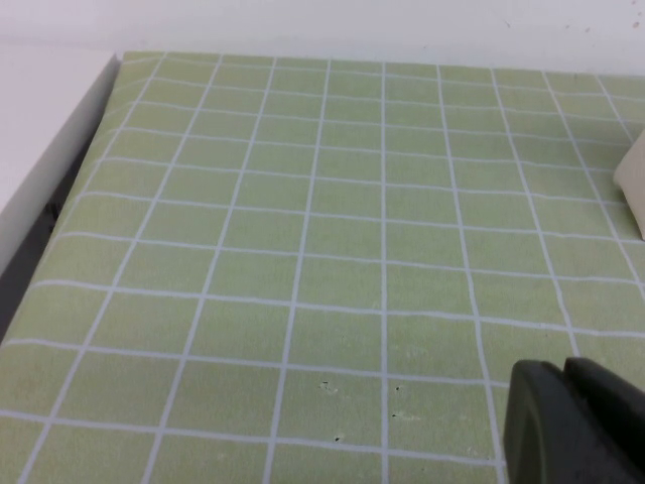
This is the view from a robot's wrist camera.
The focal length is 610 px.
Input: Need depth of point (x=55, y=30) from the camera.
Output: The estimated depth of point (x=55, y=30) from the camera is 0.570 meters.
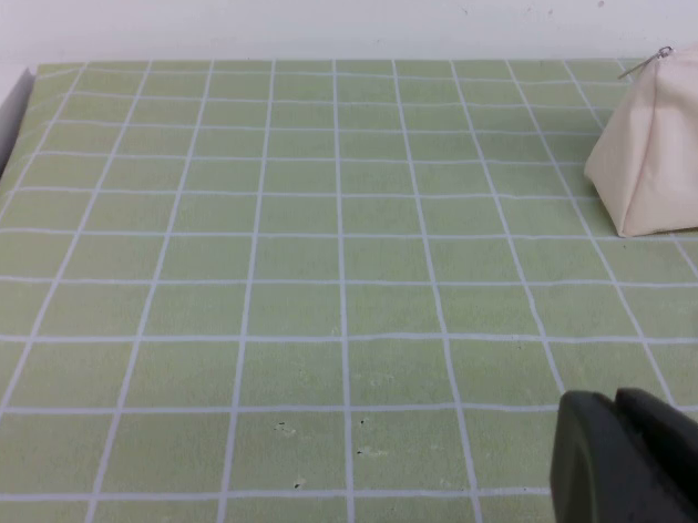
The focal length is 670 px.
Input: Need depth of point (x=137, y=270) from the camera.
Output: The estimated depth of point (x=137, y=270) from the camera is 0.352 meters.
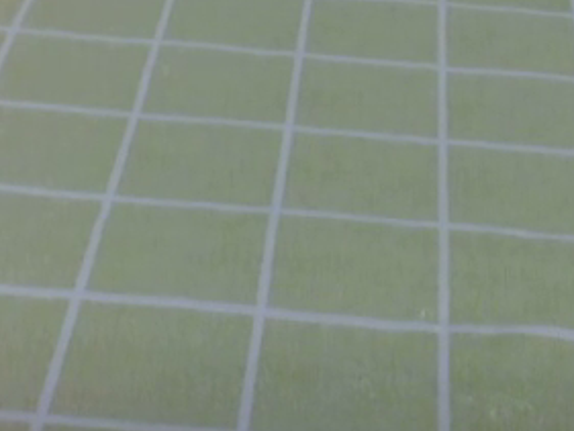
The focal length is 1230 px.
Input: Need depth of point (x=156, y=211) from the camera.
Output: The estimated depth of point (x=156, y=211) from the camera is 0.354 meters.
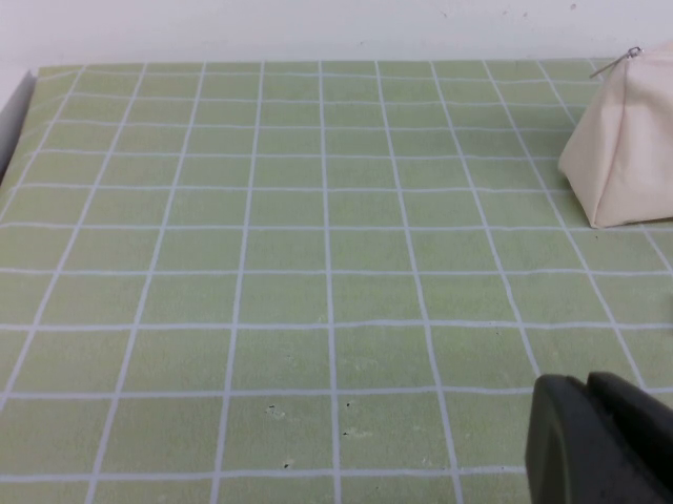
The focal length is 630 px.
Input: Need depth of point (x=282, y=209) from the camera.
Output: The estimated depth of point (x=282, y=209) from the camera is 0.393 meters.
